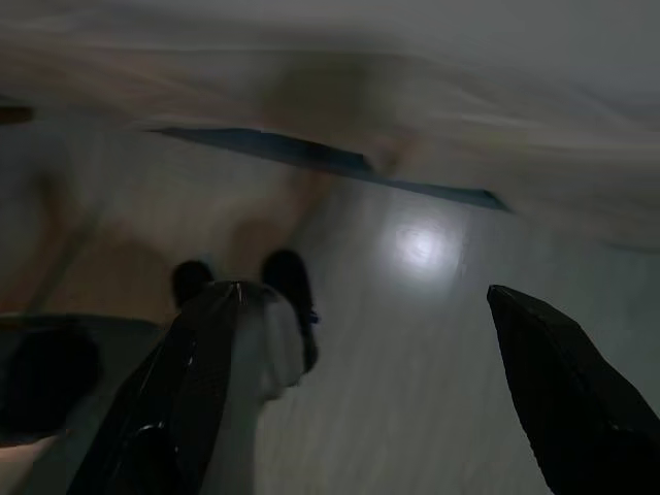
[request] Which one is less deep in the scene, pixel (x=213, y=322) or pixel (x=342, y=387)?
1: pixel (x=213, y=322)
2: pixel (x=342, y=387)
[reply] 1: pixel (x=213, y=322)
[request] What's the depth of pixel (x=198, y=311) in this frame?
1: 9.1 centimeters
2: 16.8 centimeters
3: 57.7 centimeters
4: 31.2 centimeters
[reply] 1: 9.1 centimeters
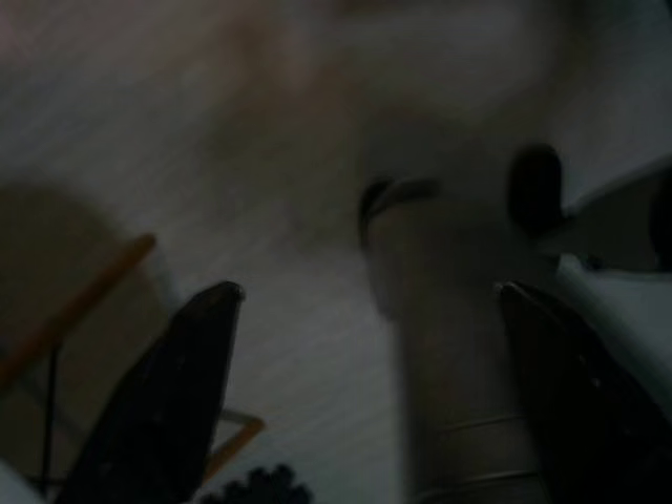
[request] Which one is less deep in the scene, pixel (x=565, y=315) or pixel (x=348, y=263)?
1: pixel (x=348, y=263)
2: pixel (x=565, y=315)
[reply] 2: pixel (x=565, y=315)
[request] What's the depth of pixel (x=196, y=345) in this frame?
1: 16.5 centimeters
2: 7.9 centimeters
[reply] 2: 7.9 centimeters
